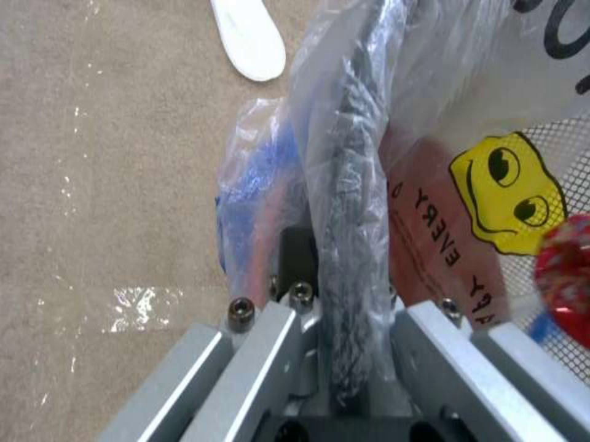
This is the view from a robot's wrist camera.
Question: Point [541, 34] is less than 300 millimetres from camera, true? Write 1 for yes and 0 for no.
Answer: 1

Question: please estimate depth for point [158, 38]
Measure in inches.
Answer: around 19.4 inches

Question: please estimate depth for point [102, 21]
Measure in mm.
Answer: around 470 millimetres

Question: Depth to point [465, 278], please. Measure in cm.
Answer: around 23.0 centimetres

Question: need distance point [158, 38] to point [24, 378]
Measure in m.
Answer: around 0.398 metres

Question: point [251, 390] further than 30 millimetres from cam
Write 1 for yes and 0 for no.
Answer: 1

